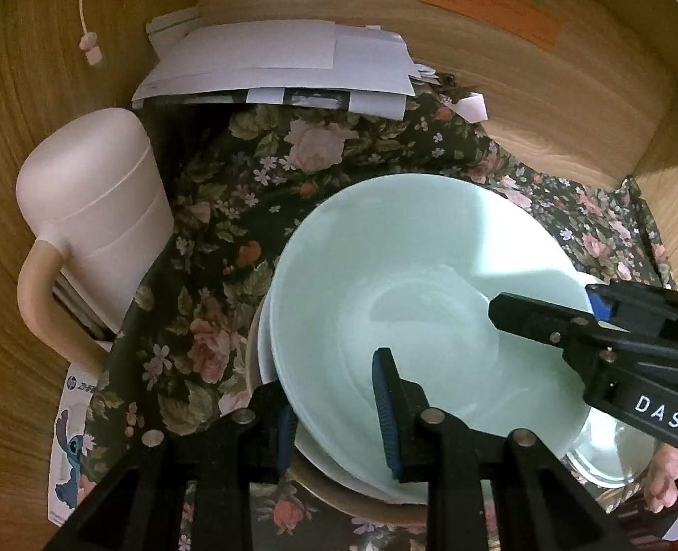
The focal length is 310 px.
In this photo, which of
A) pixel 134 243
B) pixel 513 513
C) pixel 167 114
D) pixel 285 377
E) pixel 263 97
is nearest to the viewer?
pixel 513 513

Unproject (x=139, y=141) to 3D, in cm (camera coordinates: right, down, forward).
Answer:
(-9.5, -6.5, 11.2)

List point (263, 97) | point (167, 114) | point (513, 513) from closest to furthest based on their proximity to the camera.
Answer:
1. point (513, 513)
2. point (263, 97)
3. point (167, 114)

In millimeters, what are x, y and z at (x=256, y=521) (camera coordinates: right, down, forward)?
(-46, 135, 122)

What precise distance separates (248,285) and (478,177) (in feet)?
1.038

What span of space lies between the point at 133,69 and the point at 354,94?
0.180 metres

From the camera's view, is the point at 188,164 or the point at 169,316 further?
the point at 188,164

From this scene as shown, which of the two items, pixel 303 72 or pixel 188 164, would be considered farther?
pixel 188 164

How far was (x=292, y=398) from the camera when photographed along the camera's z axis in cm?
8.5

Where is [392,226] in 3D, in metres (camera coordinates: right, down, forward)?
(0.026, -0.024, 0.145)

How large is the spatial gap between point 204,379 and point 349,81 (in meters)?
0.219

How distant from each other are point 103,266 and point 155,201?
44 millimetres

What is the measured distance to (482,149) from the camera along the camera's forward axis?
1.006 feet

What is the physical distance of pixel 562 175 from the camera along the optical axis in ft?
1.353

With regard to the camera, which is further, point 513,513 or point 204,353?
point 204,353

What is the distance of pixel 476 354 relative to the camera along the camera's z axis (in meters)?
0.140

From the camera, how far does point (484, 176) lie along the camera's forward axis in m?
0.361

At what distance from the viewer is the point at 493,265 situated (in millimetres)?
149

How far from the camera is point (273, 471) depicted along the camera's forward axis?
0.063 m

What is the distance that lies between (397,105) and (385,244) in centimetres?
11.0

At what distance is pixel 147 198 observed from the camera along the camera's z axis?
0.416 ft

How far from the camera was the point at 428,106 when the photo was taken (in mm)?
241

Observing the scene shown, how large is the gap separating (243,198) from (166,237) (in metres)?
0.120
